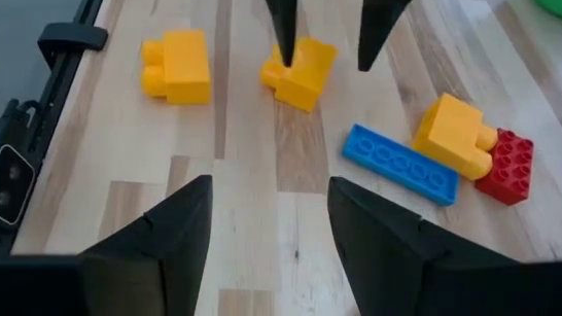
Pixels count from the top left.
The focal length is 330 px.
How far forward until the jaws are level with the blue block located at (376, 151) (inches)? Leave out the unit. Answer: 6.6
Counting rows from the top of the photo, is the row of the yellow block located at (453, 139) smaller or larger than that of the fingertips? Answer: smaller
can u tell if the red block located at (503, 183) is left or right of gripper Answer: right
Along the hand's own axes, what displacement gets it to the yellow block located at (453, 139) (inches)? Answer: right 6.7 / down 2.0 / forward 6.6
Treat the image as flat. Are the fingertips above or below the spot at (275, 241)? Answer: above
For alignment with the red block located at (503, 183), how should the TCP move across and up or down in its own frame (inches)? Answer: right 8.3 / down 3.3
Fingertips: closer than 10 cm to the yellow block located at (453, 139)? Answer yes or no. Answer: no
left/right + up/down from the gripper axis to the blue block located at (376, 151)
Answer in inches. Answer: right 4.2 / down 2.4
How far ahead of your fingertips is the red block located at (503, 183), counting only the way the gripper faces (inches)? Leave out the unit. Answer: 5.9
